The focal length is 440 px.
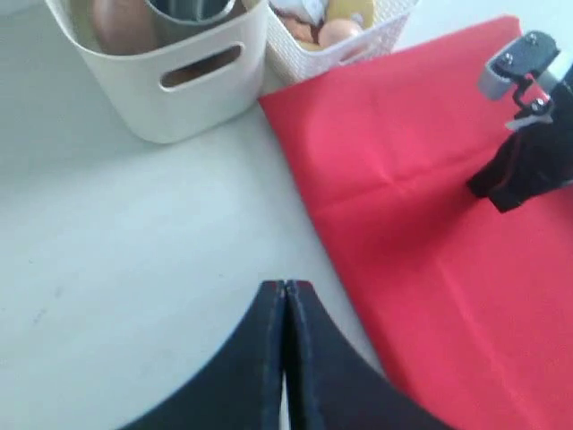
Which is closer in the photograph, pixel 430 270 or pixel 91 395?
pixel 91 395

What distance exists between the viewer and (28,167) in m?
0.455

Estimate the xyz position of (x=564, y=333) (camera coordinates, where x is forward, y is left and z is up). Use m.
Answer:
(0.405, -0.255, -0.126)

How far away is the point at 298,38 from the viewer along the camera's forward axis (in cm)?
48.5

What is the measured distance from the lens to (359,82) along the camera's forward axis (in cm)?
49.9

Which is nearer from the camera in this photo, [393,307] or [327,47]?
[393,307]

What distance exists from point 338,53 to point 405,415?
16.13 inches

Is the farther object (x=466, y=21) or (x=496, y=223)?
(x=466, y=21)

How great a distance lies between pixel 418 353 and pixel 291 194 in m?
0.188

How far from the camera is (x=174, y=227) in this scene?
433mm

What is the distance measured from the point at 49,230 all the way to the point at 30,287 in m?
0.055

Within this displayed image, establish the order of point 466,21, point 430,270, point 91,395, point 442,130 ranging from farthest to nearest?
point 466,21
point 442,130
point 430,270
point 91,395

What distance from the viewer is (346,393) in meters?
0.068

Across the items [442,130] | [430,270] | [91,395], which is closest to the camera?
[91,395]

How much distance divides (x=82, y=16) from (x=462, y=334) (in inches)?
18.20

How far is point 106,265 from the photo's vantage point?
1.365 feet

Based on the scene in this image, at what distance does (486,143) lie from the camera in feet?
1.573

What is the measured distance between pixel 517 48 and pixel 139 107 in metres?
0.316

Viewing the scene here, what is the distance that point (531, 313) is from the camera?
411 mm

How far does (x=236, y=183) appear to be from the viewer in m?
0.455

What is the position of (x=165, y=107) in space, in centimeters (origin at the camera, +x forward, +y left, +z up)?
(40.3, 10.9, 7.9)

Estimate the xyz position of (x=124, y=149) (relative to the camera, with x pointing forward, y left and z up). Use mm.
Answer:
(467, 169, 48)

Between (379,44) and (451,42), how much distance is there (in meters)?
0.119
